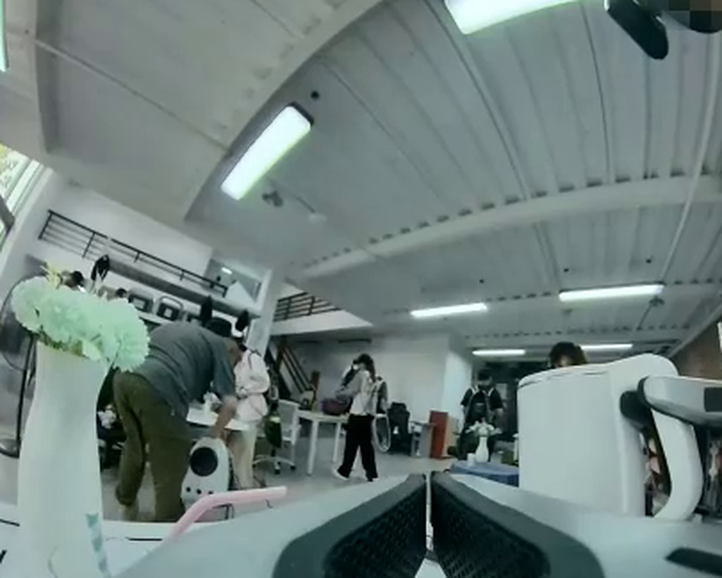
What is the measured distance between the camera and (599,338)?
353.2cm

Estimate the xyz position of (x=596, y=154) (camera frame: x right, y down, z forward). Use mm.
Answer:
(1619, -1080, 1453)

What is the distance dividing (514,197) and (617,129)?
0.997 meters

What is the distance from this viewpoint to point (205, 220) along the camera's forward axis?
3.400 meters

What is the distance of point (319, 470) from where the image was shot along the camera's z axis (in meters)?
2.796

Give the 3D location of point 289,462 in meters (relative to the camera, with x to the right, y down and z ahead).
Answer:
(-0.916, 1.981, 2.760)

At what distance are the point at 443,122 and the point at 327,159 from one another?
39.29 inches

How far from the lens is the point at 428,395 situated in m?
4.170

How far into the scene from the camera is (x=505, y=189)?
207.9 centimetres

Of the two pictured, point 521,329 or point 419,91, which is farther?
point 521,329

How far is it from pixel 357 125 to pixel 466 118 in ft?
2.518

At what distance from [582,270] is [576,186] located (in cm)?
139.2

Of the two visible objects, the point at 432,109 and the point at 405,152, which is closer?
the point at 432,109

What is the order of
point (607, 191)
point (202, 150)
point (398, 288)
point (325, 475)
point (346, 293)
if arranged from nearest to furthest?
point (607, 191)
point (202, 150)
point (325, 475)
point (398, 288)
point (346, 293)

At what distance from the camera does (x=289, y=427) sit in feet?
10.028

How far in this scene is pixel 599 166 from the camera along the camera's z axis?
1.522 meters

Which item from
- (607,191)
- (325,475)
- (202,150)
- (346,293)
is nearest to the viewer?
(607,191)

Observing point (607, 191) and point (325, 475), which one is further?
point (325, 475)

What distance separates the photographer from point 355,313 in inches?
184.01

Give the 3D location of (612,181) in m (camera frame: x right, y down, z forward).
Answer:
(1.909, -0.975, 1.557)

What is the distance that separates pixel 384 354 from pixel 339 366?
0.912 meters

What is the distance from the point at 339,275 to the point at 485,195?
246.3cm

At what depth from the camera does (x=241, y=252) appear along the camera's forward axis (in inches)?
145.22
